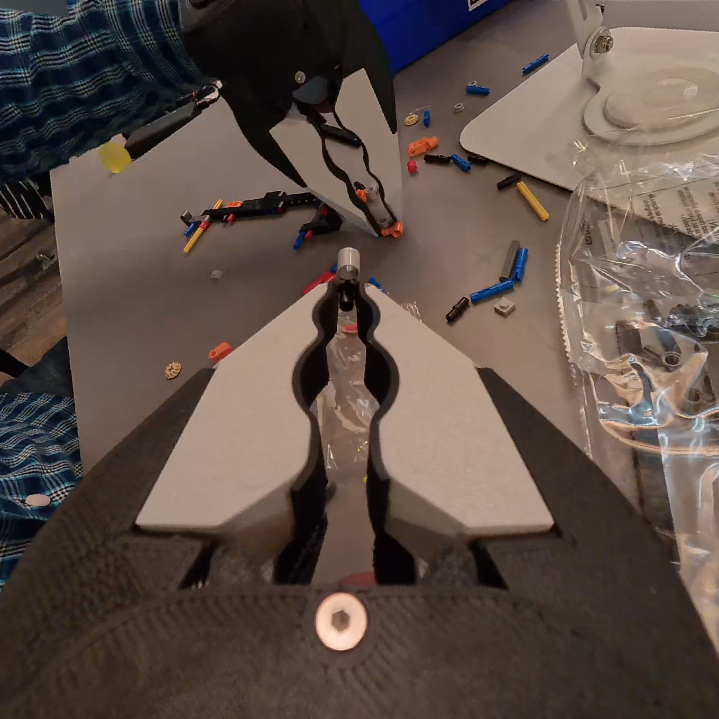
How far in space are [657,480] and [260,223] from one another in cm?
33.5

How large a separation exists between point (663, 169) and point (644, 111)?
0.166 feet

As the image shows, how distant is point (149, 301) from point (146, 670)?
373 millimetres

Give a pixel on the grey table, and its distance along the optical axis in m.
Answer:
(147, 259), 0.416 m

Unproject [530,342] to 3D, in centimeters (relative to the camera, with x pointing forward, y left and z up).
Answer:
(21.8, -8.6, 1.0)

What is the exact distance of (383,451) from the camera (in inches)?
3.04

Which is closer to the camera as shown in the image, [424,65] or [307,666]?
[307,666]

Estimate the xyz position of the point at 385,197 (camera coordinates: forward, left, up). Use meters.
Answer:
(0.273, -0.016, 0.109)

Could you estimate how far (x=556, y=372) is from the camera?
20.7 cm

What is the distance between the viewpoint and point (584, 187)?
0.757ft

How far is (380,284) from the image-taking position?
0.280 meters

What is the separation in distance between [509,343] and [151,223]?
41.6 centimetres

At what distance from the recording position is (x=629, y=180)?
24.5 cm

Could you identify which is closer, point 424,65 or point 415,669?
point 415,669

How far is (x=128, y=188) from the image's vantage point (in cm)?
54.5

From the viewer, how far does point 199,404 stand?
0.085m

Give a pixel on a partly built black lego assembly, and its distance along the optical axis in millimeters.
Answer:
(262, 203), 376 millimeters

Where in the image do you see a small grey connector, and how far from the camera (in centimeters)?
(348, 262), 13.6 centimeters

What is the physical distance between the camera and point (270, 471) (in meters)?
0.073

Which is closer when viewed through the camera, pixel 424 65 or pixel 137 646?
pixel 137 646
